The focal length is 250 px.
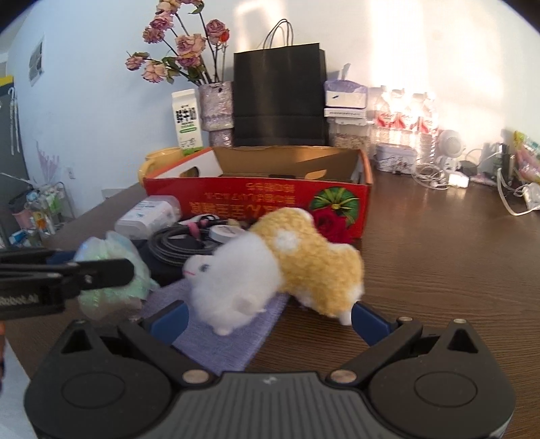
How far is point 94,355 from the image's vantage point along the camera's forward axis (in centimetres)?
5.4

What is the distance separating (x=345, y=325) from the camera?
0.188 m

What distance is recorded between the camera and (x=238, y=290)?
15.9 centimetres

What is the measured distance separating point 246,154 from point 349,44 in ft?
1.501

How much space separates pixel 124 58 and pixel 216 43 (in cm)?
62.1

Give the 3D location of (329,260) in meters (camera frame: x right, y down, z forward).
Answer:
(0.042, 0.012, 0.179)

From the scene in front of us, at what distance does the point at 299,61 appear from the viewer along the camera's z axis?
1.658 feet

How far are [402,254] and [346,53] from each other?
60.7 centimetres

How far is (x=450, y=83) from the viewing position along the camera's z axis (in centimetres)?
45.8

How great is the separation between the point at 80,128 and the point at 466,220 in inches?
66.24

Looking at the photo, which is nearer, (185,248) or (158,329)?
(158,329)

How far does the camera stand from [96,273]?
0.115 metres

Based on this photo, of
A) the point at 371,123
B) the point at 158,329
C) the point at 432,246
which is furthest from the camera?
the point at 371,123

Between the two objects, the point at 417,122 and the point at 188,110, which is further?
the point at 188,110

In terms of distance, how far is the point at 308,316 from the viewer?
20.2 cm

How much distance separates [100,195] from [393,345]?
1571mm

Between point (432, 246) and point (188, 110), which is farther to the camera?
point (188, 110)

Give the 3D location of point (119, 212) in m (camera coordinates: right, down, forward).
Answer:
(-0.299, -0.061, 0.430)

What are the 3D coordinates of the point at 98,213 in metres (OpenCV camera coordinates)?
(-0.371, -0.065, 0.444)

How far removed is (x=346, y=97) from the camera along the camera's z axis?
49.7 cm

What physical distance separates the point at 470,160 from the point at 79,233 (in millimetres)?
997

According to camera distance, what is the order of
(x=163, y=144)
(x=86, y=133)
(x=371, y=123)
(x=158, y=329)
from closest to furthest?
(x=158, y=329), (x=371, y=123), (x=163, y=144), (x=86, y=133)

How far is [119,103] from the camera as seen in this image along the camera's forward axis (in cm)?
85.2
